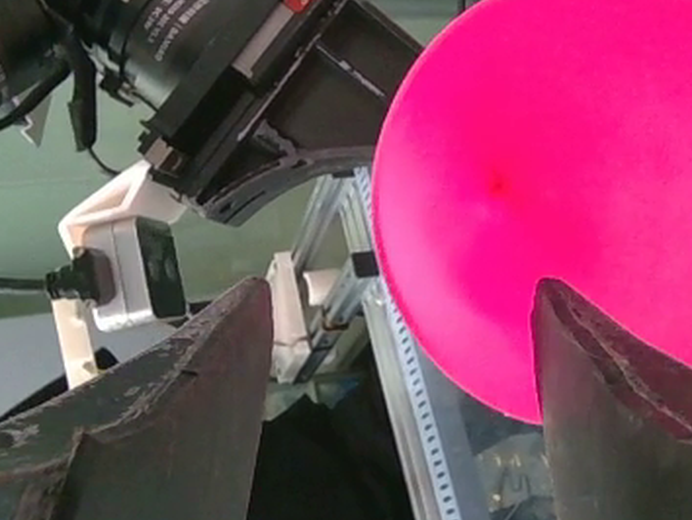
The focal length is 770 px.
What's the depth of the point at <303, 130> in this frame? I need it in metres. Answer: I'd estimate 0.285 m.
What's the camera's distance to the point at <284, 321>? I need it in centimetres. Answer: 104.4 cm from the camera.
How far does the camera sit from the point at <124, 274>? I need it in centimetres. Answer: I'd estimate 29.1 cm.
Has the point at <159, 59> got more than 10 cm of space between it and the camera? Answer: yes
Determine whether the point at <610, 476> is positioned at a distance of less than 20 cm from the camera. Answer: yes
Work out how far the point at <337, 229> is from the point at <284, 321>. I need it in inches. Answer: It's about 6.1 in.
